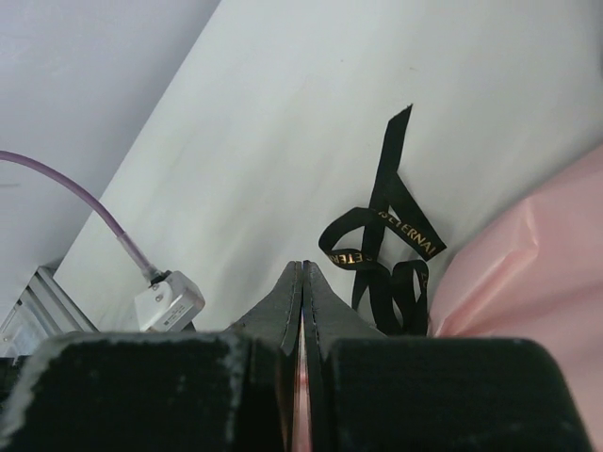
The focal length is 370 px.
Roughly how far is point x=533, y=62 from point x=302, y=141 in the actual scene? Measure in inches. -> about 11.1 inches
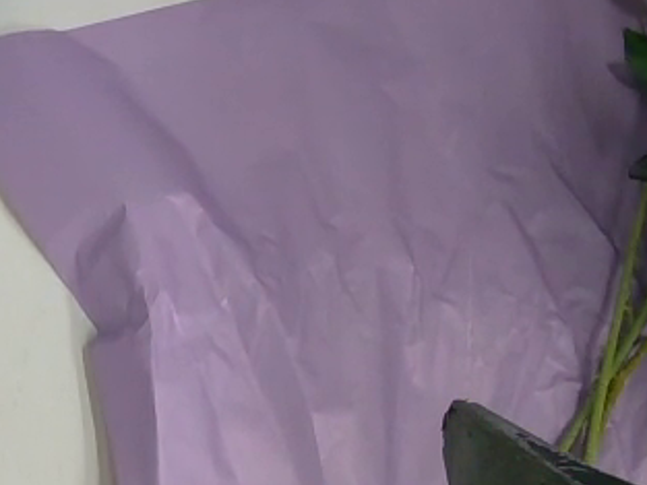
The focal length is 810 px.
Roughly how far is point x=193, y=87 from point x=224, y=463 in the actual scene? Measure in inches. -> about 7.9 inches
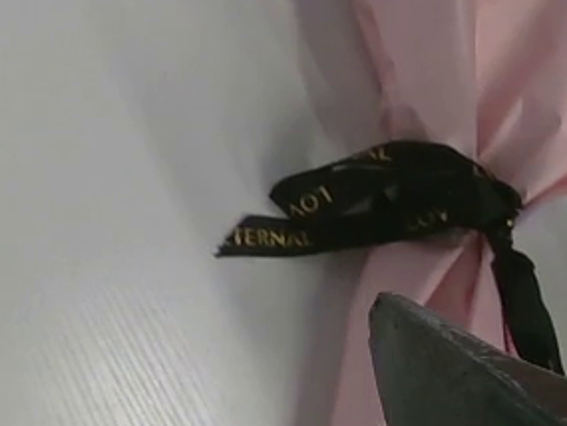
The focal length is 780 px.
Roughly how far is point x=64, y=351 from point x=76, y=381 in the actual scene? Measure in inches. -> about 0.6 inches
